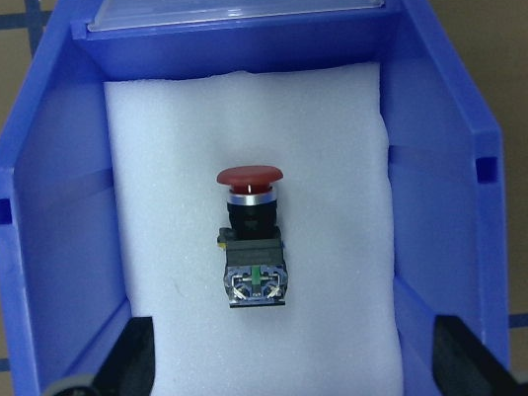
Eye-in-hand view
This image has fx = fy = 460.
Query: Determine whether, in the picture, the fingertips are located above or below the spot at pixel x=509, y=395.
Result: In the picture, the fingertips are above the spot at pixel x=509, y=395.
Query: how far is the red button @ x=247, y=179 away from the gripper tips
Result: The separation between the fingertips and the red button @ x=247, y=179 measures 4 in.
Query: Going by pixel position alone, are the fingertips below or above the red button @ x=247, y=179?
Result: The fingertips appear below the red button @ x=247, y=179 in the image.
